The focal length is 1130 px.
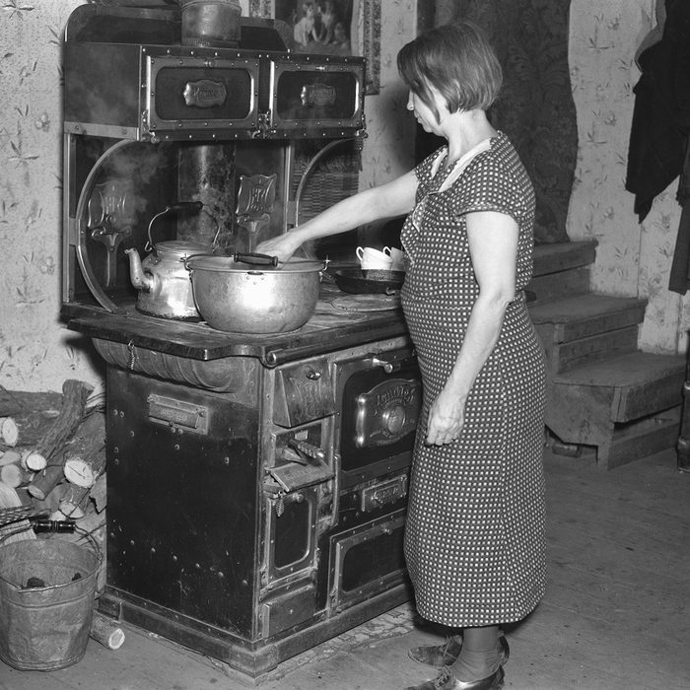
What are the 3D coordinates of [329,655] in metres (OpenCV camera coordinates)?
(-0.04, 0.88, 3.19)

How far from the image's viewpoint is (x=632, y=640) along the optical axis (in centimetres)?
338

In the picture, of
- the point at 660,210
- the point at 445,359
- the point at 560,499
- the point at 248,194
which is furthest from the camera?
the point at 660,210

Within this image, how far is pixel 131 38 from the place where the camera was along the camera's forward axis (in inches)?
127

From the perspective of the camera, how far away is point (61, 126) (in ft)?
11.6

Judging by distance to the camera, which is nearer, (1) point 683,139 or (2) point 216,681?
(2) point 216,681

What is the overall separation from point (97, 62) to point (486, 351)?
1300 millimetres

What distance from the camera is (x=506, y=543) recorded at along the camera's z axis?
2.86 m

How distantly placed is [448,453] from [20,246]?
1.56m

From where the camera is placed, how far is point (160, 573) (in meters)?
3.17

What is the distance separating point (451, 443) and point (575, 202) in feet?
11.0

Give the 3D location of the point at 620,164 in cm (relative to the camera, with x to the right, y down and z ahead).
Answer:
(139, -91, 570)

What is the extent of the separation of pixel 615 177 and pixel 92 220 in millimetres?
3260

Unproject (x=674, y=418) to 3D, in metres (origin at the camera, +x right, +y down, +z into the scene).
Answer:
(1.66, 0.37, 5.67)

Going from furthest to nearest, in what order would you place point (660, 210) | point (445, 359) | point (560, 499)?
point (660, 210)
point (560, 499)
point (445, 359)

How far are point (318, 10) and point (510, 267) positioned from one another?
2.09 meters

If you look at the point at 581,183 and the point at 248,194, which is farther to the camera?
the point at 581,183

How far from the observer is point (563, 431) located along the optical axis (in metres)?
5.10

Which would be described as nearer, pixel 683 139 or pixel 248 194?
pixel 248 194

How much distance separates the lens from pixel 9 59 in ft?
11.0

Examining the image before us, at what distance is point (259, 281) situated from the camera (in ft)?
9.41

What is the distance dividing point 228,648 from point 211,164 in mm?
1491

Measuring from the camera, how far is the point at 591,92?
5723 millimetres
